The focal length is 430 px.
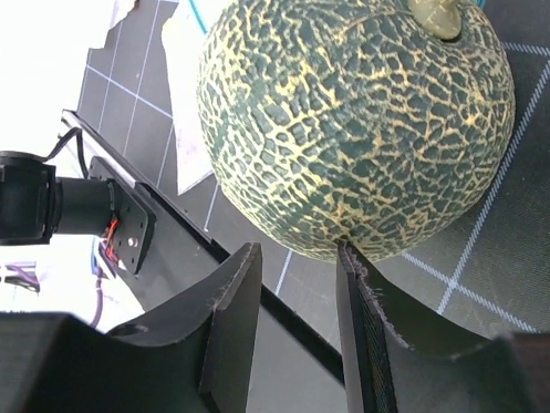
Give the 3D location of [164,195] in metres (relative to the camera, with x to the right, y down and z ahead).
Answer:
(-0.108, -0.011, 0.434)

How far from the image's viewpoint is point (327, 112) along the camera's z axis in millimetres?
122

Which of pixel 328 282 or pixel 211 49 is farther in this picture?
pixel 328 282

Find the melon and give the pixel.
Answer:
(348, 104)

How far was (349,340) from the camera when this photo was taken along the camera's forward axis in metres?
0.112

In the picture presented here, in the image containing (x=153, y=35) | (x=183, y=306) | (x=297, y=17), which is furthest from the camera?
(x=153, y=35)

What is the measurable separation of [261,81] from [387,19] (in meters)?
0.040

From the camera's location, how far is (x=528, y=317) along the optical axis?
0.560ft

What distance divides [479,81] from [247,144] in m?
0.075

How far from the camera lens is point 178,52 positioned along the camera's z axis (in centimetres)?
42.7

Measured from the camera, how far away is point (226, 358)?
0.276 feet

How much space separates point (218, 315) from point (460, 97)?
3.71 inches

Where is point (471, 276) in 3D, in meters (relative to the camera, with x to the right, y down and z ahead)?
(0.089, 0.032, 0.191)

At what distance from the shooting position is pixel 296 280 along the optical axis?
279mm

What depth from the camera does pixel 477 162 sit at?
136mm

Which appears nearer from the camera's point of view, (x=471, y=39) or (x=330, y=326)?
(x=471, y=39)

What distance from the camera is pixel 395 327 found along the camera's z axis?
0.077m

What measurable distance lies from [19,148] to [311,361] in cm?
64.5
